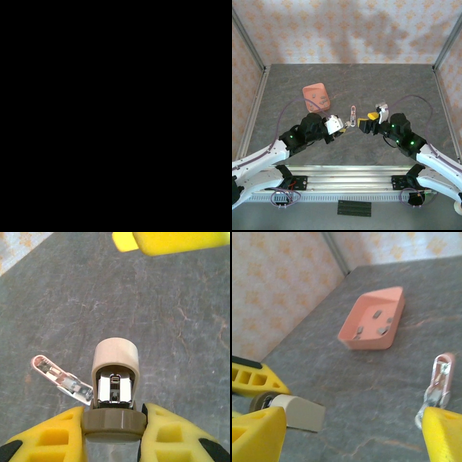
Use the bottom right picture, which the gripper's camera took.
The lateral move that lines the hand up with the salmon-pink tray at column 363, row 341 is 0.02 meters right.
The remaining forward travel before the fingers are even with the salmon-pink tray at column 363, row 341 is 0.30 meters.
